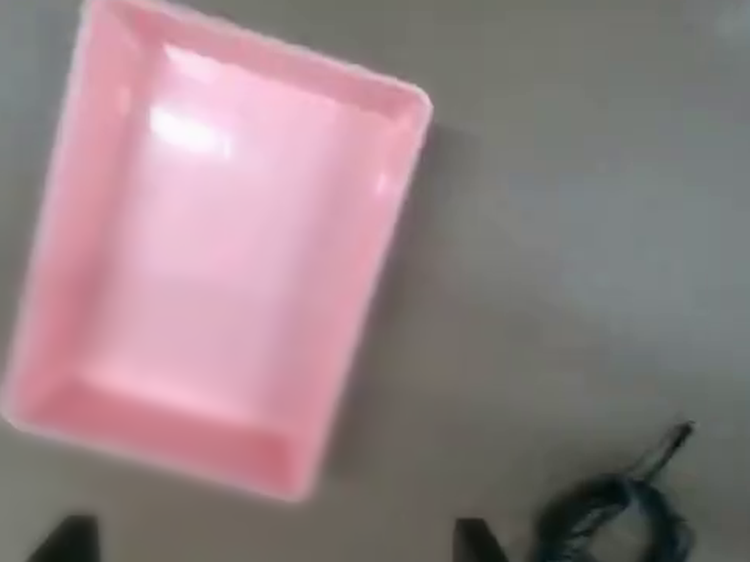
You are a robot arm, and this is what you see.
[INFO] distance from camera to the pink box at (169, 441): 0.493 meters
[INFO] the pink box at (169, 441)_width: 0.256 meters
